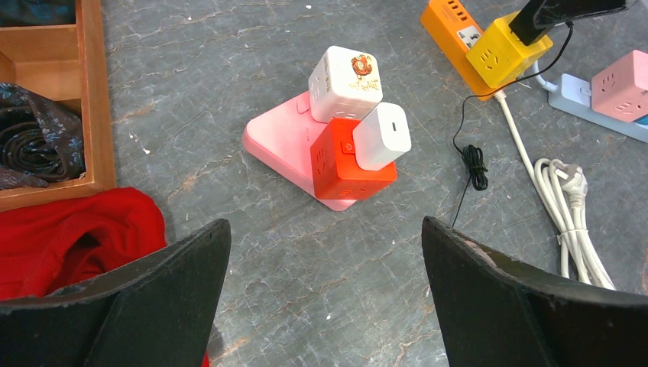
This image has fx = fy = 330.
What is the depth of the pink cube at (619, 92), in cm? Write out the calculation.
Real size ≈ 7.8 cm
Edge pixels: (619, 60), (619, 119)
Size in pixels = 119 - 60 = 59 px
Distance = focal length × real size / size in pixels = 330 × 7.8 / 59 = 43.6 cm
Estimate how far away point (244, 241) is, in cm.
33.8
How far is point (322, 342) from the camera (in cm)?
32.0
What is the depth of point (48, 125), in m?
0.285
